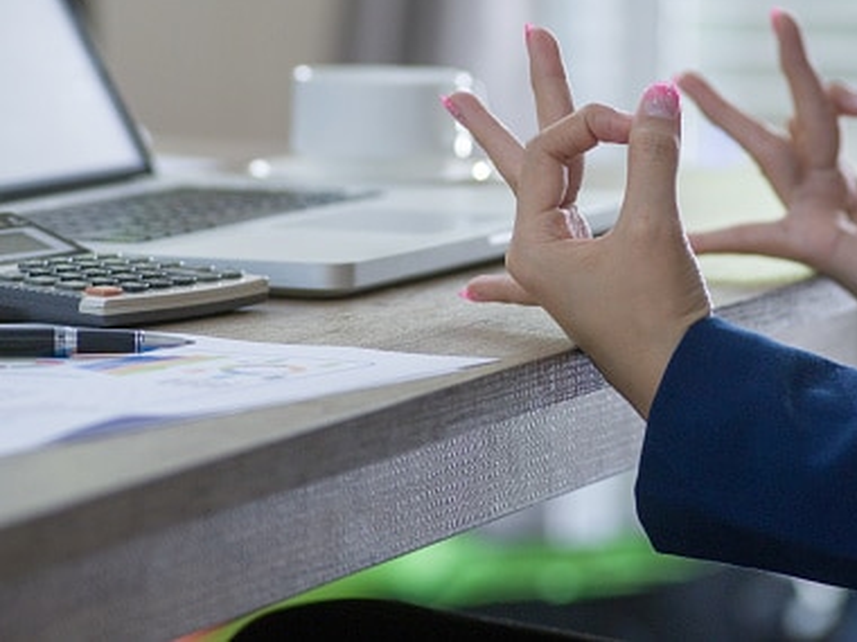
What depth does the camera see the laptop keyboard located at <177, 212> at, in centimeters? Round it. 217
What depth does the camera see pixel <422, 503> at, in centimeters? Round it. 163
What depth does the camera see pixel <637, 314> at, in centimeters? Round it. 175
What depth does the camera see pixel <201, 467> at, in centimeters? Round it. 146
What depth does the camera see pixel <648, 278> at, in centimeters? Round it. 175
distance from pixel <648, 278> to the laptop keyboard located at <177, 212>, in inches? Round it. 21
